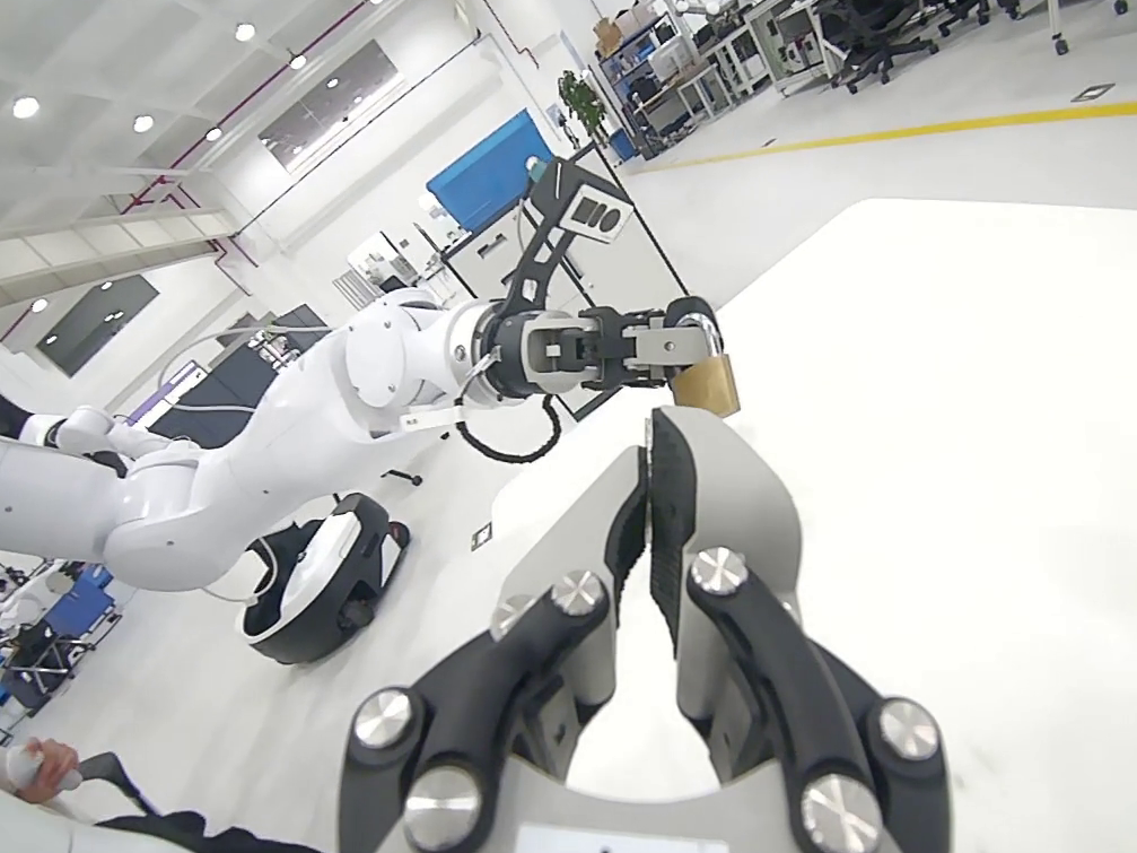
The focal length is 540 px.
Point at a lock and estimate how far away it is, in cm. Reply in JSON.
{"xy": [708, 383], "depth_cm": 31.7}
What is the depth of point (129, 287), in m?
5.283
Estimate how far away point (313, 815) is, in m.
1.621
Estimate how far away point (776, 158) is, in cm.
368.4
